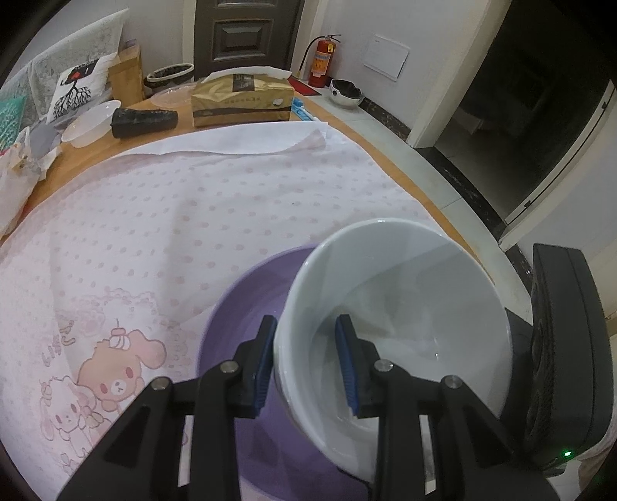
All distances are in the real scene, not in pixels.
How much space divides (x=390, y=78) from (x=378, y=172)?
1453 millimetres

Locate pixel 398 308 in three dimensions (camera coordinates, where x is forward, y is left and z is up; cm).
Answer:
(15.2, -6.3, -3.3)

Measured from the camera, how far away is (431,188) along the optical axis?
1.142 metres

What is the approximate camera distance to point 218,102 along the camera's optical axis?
0.270 m

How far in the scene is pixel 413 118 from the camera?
1218 mm

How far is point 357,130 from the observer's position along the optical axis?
4.190ft

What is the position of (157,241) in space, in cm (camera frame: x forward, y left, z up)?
(19.7, 14.7, 1.9)

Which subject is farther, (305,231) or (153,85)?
(153,85)

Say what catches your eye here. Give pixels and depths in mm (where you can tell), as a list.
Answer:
- purple bowl (239, 308): 164 mm
- tissue pack (241, 100): 281 mm
- pink dotted cloth (154, 216): 212 mm
- clear plastic bowl (93, 123)
- white bowl (405, 301): 151 mm
- wooden table (387, 164): 336 mm

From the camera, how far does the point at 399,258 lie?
0.451 feet

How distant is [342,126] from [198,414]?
0.435 m

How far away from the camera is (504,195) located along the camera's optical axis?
1416mm

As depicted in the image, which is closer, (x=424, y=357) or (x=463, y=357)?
(x=463, y=357)

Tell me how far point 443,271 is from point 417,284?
2.0 centimetres

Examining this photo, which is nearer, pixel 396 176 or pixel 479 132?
pixel 396 176

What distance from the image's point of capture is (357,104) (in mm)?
1371

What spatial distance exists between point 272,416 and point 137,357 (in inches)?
4.68

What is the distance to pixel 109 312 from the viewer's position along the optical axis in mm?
155
